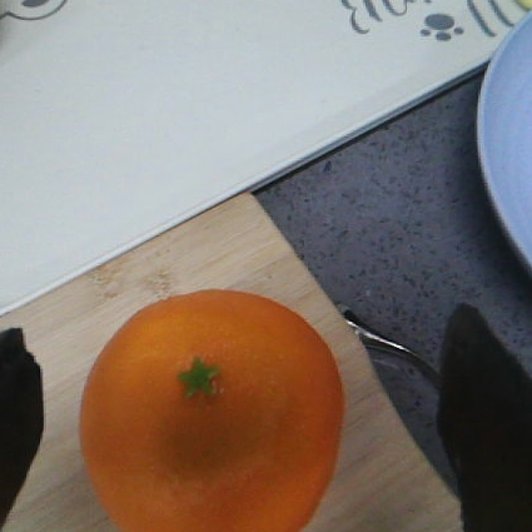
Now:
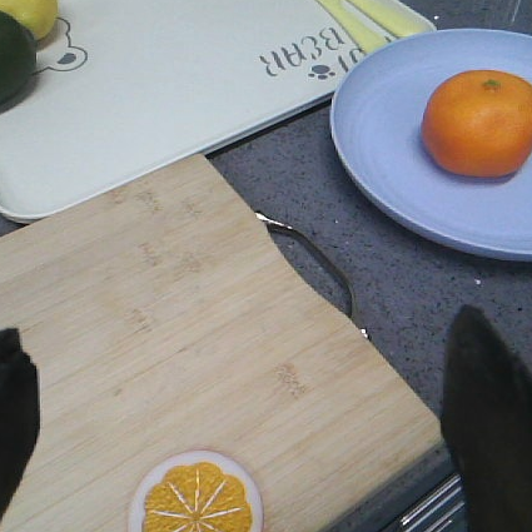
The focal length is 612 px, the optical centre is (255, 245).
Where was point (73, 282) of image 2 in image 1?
hidden
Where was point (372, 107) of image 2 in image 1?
out of view
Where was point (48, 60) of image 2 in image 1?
[7, 0]
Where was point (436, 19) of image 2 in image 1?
out of view
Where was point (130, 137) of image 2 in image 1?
[134, 147]
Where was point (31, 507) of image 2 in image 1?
out of view
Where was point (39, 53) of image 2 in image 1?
out of view
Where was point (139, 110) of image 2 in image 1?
[149, 97]
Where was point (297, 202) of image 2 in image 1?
[411, 283]
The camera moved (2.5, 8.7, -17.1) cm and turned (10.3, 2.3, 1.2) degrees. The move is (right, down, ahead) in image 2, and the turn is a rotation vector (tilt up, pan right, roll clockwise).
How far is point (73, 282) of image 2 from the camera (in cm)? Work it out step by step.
Same point in image 1: hidden, so can't triangulate
Depth by eye ~ 35.2 cm
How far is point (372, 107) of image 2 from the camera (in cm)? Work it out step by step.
Same point in image 1: out of view, so can't triangulate
Depth by eye ~ 45.9 cm
